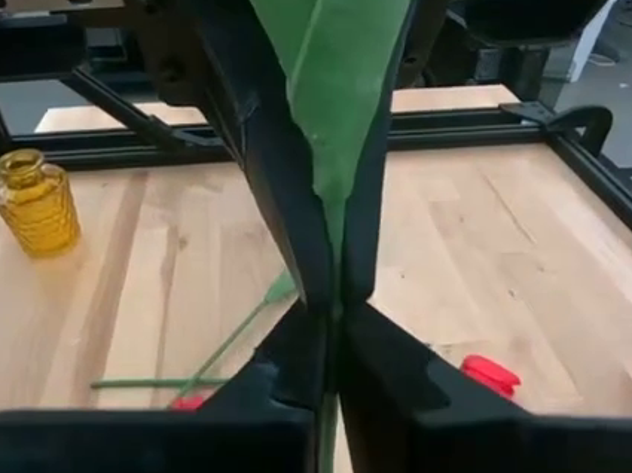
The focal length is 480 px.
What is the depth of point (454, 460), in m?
0.05
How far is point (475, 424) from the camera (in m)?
0.05
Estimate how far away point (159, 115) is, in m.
0.74
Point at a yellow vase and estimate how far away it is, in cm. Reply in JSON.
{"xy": [28, 194], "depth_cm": 46.0}
